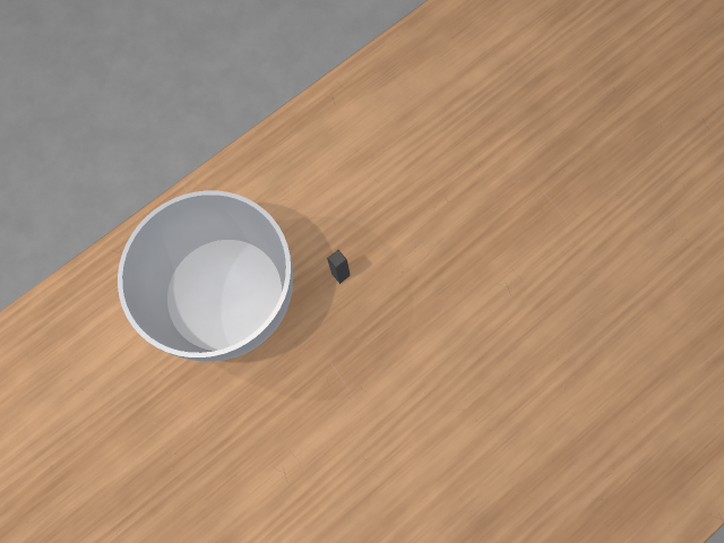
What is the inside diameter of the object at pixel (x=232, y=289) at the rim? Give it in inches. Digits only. 5.7
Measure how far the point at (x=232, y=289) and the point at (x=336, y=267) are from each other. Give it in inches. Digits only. 4.6
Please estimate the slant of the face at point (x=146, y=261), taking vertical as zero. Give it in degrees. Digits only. 10
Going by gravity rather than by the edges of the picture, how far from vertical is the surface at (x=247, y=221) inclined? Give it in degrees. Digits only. 12
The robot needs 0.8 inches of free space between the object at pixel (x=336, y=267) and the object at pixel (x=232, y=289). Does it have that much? Yes.
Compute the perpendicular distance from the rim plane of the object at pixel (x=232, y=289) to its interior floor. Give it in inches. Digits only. 3.1
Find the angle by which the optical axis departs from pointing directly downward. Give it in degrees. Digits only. 17
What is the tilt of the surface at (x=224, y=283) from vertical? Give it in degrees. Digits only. 90
